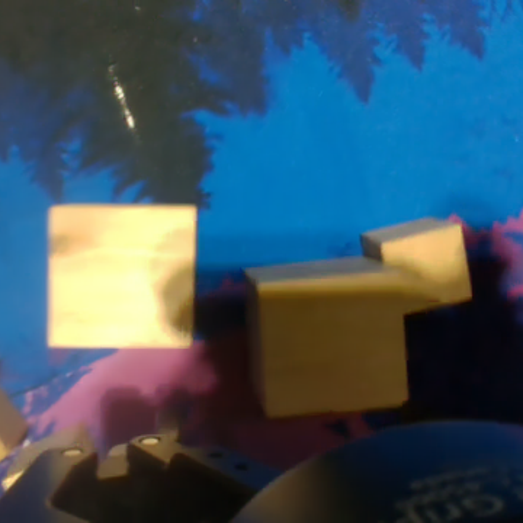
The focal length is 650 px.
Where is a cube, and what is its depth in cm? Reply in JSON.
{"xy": [122, 246], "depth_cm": 22.5}
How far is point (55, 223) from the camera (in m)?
0.224
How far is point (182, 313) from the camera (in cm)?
22.8
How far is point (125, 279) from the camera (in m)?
0.226
